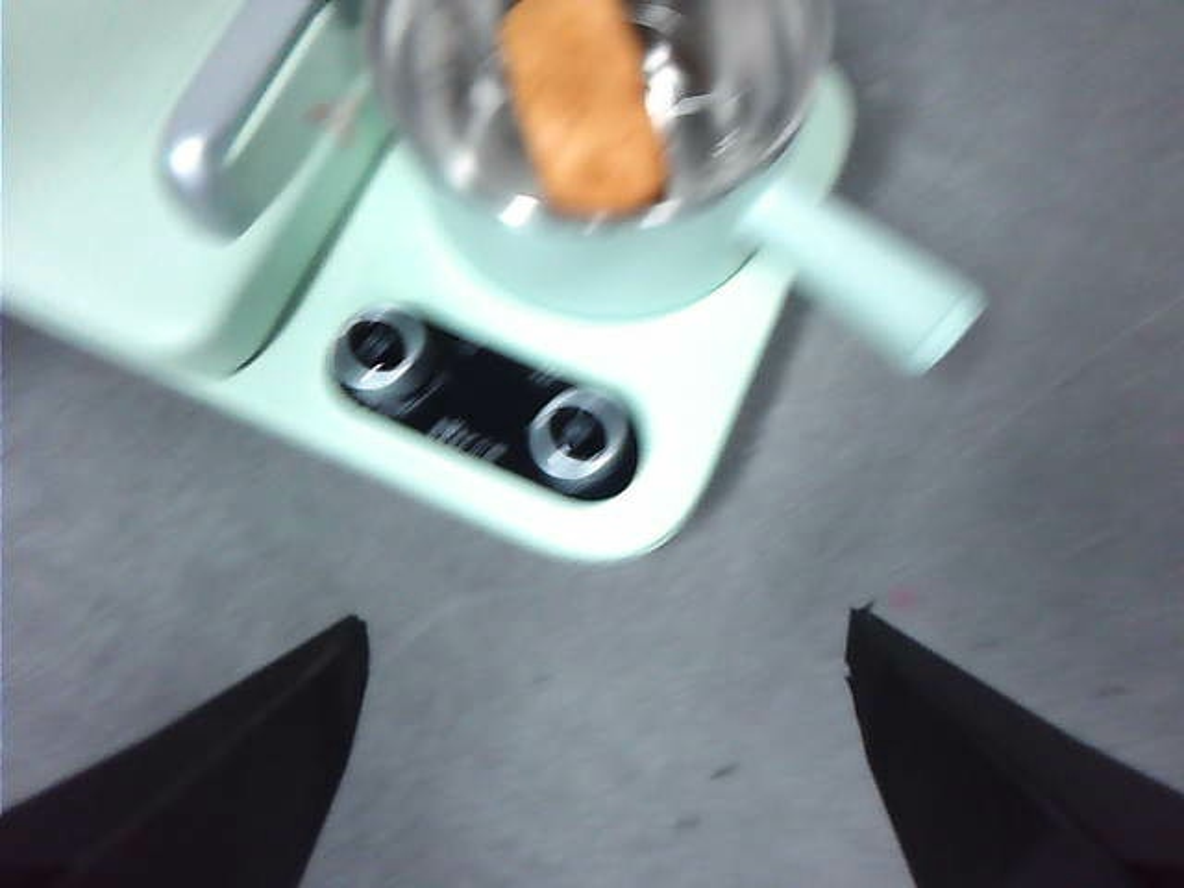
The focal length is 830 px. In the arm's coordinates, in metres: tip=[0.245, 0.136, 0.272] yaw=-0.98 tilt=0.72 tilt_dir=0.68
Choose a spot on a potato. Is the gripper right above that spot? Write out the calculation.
Potato: pixel (583, 98)
Spot straight below the gripper: (650, 710)
Gap right in the picture ≈ -0.016 m
Gap up in the picture ≈ 0.189 m
Picture right, in the arm's axes = (cos(yaw), sin(yaw)) = (cos(-0.98), sin(-0.98)) = (0.557, -0.830)
Picture up, in the arm's axes = (-sin(yaw), cos(yaw)) = (0.830, 0.557)
Move = gap right × picture right + gap up × picture up = -0.016 × (0.557, -0.830) + 0.189 × (0.830, 0.557) = (0.148, 0.119) m
Target = tip + move = (0.245, 0.136) + (0.148, 0.119) = (0.393, 0.255) m
Length of the move = √(0.148² + 0.119²) = 0.190 m
Lined up (within 0.02 m)? 0.190 ≥ 0.02, so no
